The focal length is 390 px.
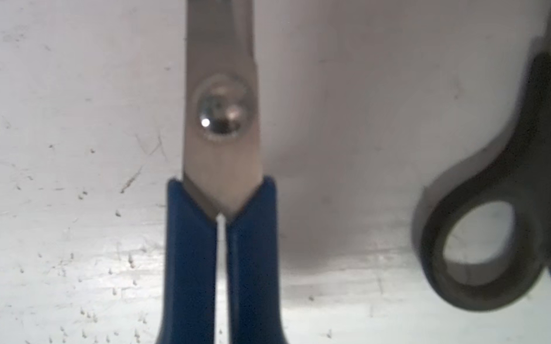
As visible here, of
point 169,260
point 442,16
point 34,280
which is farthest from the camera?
point 34,280

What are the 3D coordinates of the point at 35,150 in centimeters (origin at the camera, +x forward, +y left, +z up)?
(11.9, 7.9, 0.7)

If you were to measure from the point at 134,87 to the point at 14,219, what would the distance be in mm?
64

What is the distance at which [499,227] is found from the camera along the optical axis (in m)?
0.122

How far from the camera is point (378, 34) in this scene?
11.0 centimetres

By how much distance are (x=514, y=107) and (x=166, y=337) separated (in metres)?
0.103

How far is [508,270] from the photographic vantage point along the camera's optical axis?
123mm

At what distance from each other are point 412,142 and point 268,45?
0.154 feet

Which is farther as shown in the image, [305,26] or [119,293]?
[119,293]

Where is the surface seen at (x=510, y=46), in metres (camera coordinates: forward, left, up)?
(0.112, -0.057, 0.029)

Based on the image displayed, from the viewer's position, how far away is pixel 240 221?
0.249 feet

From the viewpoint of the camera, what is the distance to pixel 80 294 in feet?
0.433

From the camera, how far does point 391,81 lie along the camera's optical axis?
11.3 cm

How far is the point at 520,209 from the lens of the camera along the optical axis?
0.115 meters

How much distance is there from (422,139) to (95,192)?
10.0 cm

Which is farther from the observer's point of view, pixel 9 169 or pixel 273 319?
pixel 9 169

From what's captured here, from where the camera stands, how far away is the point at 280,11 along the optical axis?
0.109 metres

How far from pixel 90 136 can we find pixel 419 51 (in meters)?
0.097

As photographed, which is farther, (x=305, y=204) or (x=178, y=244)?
(x=305, y=204)

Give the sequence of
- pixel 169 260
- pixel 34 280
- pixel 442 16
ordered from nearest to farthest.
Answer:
1. pixel 169 260
2. pixel 442 16
3. pixel 34 280

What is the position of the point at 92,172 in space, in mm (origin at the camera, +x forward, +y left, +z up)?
(121, 60, 0)

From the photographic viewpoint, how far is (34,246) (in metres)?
0.127

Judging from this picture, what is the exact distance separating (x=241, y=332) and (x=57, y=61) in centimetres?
9.4
